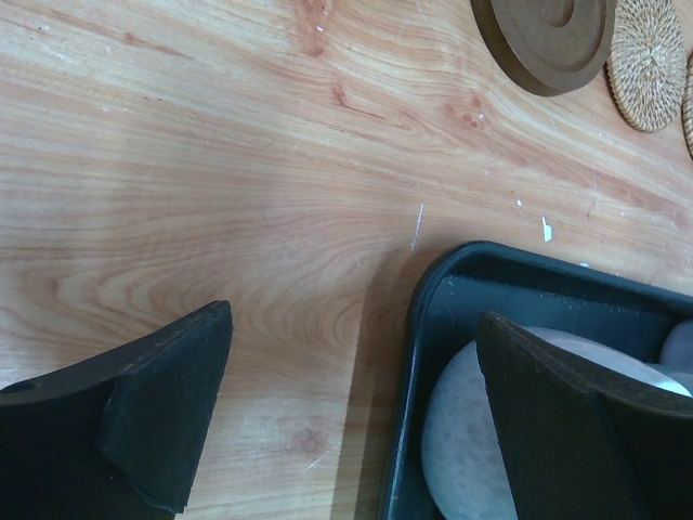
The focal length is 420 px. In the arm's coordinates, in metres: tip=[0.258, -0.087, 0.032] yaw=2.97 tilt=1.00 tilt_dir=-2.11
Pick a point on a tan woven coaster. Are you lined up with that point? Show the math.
Tan woven coaster: at (648, 53)
Going straight down, the gripper lands at: (321, 310)
Error right in the picture: about 0.228 m
Error up in the picture: about 0.166 m
Picture right, in the arm's axes = (cos(yaw), sin(yaw)) = (cos(2.97), sin(2.97)) = (-0.985, 0.171)
Picture up, in the arm's axes = (-sin(yaw), cos(yaw)) = (-0.171, -0.985)
Move = error right * picture right + error up * picture up = 0.228 * (-0.985, 0.171) + 0.166 * (-0.171, -0.985) = (-0.253, -0.125) m
Target = tip + move = (0.258, -0.087) + (-0.253, -0.125) = (0.005, -0.212) m
Length of the move = sqrt((-0.253)^2 + (-0.125)^2) = 0.282 m
Lined up (within 0.02 m)? 0.282 >= 0.02, so no
